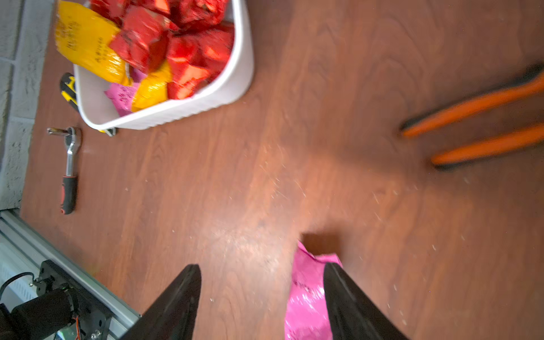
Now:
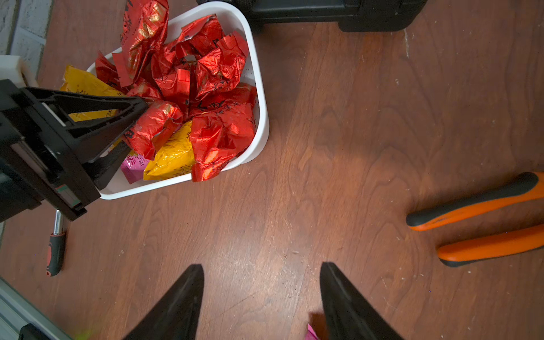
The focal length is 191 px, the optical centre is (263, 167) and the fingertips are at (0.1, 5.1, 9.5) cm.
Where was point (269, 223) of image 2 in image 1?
[262, 149]
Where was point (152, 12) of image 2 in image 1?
out of view
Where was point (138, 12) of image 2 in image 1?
out of view
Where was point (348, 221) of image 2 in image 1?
[341, 139]
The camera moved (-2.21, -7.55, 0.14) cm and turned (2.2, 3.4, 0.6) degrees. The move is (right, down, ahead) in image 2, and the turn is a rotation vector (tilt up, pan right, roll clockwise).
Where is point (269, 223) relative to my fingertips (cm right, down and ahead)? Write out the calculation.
In image 1: (262, 149)
Lens distortion: small, but non-square pixels can throw off triangulation
Depth by eye ~ 23.4 cm
Right of the camera ~ 0.7 cm
Down from the camera ~ 6.4 cm
Offset = (right, down, depth) - fingertips = (0.7, 6.4, 23.4) - (0.1, 5.1, 9.5) = (0.6, 1.3, 13.9) cm
Is that point where the fingertips would close? no
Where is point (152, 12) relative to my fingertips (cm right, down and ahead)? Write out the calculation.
In image 1: out of view, so can't triangulate
Depth by eye ~ 18.5 cm
Right of the camera ~ -10.8 cm
Down from the camera ~ -14.1 cm
Offset = (right, down, depth) - fingertips = (-10.8, -14.1, 18.5) - (0.1, 5.1, 9.5) = (-10.9, -19.2, 9.0) cm
Is that point where the fingertips would close? no
